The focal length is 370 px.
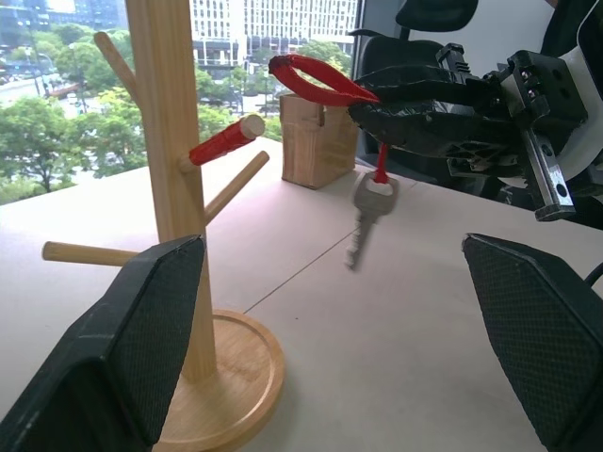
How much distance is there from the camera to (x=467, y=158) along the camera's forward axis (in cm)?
19.9

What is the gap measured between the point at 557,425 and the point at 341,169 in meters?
0.647

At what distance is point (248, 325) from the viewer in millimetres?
317

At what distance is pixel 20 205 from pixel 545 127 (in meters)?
0.634

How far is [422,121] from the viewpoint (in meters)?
0.173

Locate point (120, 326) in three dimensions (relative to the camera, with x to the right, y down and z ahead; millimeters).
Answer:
(-29, 16, 60)

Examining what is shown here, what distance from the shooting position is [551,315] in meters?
0.067

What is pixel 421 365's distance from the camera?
0.304 meters

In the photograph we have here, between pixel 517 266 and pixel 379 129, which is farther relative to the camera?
pixel 379 129

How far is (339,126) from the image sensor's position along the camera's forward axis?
637mm

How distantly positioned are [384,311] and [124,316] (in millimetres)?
332

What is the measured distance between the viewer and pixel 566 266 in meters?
0.072

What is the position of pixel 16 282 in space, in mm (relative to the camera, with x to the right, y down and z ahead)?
(-287, 56, 370)

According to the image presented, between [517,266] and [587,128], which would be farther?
[587,128]

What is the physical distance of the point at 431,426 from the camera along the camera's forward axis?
256 millimetres

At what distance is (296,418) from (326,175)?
1.518 feet

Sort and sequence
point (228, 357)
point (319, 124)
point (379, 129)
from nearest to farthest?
point (379, 129) < point (228, 357) < point (319, 124)
